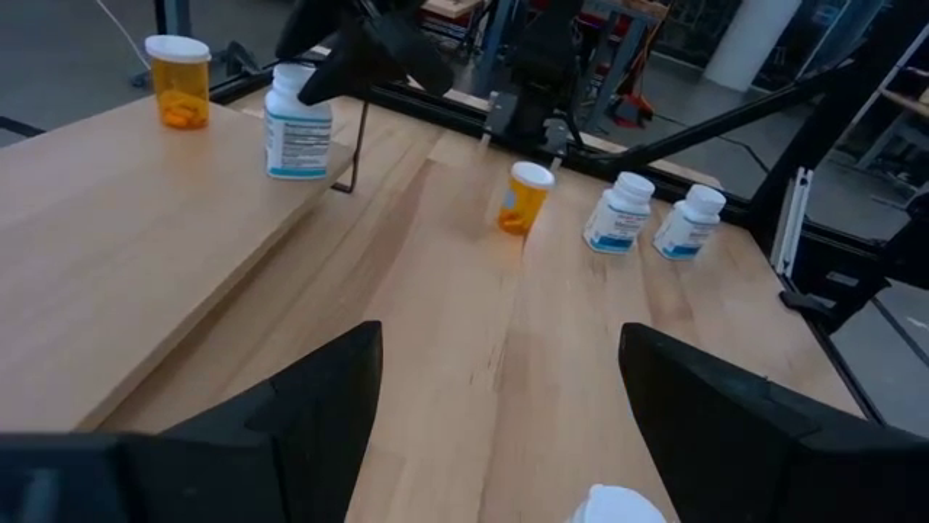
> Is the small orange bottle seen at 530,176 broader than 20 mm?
Yep
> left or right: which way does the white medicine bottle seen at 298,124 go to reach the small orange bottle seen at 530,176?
Right
